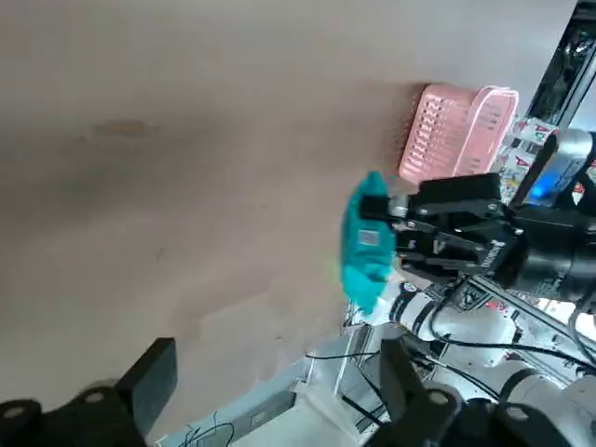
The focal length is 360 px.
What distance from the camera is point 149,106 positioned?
458 mm

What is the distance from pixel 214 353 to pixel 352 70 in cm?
64.1

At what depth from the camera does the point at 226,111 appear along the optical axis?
53.2 centimetres

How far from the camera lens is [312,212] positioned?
2.543ft

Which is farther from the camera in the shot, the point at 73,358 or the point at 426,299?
the point at 426,299

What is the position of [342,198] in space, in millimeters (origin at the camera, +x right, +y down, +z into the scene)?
(97, -68, 822)

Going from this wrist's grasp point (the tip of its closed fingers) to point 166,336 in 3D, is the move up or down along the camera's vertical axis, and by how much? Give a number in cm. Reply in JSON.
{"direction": "down", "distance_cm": 15.0}

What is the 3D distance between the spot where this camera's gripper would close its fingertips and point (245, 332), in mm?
701

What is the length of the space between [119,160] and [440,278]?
0.426m

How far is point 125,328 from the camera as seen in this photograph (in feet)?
1.967

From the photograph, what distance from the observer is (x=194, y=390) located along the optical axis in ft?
2.631

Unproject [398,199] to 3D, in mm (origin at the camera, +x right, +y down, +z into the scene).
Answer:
(104, -31, 380)

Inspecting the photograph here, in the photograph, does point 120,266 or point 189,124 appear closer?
point 189,124

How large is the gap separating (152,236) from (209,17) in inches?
12.42

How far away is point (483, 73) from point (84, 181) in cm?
99.4

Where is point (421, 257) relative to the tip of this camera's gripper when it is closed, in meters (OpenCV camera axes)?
(0.145, -0.018, 0.250)

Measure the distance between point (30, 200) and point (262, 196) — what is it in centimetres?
34.5

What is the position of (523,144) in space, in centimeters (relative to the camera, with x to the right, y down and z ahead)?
(70.5, -26.4, 112.7)

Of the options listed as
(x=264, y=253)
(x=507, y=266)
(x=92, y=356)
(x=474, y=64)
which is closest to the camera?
(x=507, y=266)

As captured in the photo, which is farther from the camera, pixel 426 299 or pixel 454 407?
pixel 426 299

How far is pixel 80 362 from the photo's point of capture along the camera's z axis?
0.574 m

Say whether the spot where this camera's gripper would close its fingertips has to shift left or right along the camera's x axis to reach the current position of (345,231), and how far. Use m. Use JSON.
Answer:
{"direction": "right", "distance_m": 0.059}

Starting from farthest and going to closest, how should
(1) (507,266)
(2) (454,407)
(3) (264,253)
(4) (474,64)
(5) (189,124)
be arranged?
(4) (474,64) → (3) (264,253) → (5) (189,124) → (1) (507,266) → (2) (454,407)

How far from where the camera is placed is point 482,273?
0.398 m

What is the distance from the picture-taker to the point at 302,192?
0.724m

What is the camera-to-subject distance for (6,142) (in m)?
0.383

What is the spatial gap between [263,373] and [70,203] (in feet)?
2.247
